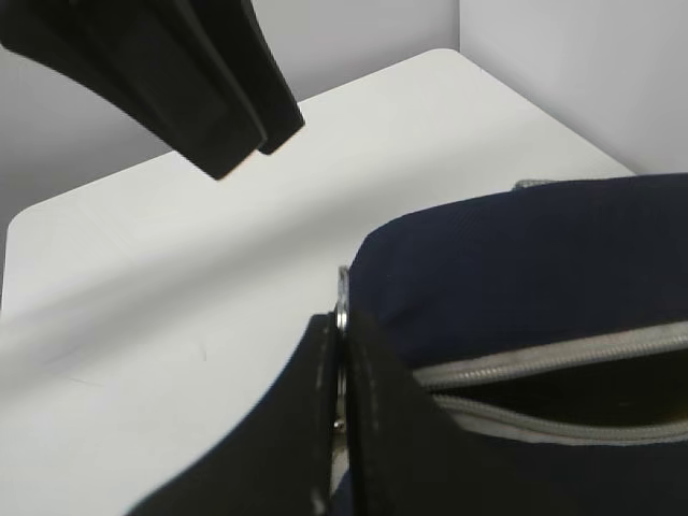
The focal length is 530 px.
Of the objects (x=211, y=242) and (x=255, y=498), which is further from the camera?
(x=211, y=242)

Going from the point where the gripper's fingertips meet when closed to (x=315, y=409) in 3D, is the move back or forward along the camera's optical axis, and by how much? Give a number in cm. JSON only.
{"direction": "back", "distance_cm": 4.2}

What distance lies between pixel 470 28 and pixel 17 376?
66.5cm

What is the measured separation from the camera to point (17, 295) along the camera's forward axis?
21.55 inches

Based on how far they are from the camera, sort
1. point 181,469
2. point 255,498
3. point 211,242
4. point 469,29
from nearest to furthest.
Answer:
point 255,498, point 181,469, point 211,242, point 469,29

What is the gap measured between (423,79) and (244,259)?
14.78 inches

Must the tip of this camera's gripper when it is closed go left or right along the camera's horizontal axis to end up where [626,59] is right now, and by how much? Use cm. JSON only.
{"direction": "right", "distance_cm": 25.2}

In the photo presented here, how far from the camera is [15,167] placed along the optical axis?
69.6cm

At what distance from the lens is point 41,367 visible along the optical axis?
0.476 meters

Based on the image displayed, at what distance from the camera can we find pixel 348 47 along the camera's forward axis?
28.41 inches

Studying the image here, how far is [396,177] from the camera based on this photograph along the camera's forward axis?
58.7cm

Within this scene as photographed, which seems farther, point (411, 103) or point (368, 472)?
point (411, 103)

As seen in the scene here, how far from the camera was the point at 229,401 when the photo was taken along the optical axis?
41.7cm

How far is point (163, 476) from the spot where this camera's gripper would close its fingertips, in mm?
327

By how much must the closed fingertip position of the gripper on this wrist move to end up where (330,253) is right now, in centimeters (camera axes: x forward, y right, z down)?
(39.5, -1.5, -1.1)

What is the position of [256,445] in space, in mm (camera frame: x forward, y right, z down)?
(70, -12, 27)

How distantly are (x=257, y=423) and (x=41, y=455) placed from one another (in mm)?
432

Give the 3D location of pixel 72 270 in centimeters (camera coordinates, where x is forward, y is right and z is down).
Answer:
(56.0, -28.9, 3.4)

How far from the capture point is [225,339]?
1.509 feet

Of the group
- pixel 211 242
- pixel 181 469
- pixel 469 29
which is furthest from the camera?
pixel 469 29

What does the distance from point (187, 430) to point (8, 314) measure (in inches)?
10.17

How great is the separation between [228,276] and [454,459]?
0.464m

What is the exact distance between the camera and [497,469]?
6.4 centimetres

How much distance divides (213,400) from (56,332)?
0.191m

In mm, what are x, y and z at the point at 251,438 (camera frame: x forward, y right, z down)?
(72, -13, 27)

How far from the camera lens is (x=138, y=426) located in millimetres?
417
